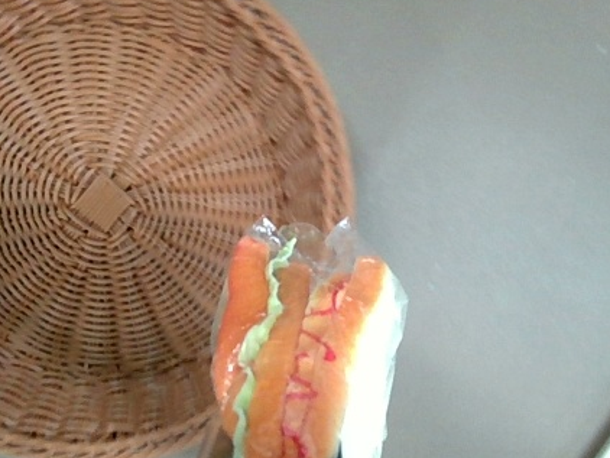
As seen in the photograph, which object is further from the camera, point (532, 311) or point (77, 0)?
point (532, 311)

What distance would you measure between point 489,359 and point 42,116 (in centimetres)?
32.7

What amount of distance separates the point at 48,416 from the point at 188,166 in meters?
0.169

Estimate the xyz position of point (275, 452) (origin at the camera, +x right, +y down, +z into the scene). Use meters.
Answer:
(-0.007, 0.050, 0.122)

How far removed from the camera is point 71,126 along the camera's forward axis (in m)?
0.341

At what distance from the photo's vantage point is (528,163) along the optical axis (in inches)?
14.83

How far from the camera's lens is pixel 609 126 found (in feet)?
1.243

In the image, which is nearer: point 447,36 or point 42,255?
point 42,255

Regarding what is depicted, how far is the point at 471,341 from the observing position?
38.0 cm

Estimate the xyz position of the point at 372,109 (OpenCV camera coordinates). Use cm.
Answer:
(4.4, -7.7, 36.8)

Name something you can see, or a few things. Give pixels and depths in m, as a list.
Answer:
- basket (78,182): 0.343 m

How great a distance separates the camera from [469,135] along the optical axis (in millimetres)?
373

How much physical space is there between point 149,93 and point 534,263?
0.274m

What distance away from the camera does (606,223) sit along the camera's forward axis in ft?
1.253

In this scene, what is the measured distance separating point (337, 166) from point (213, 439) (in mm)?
197

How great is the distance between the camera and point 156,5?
1.074ft

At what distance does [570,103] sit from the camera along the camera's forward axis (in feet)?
1.235
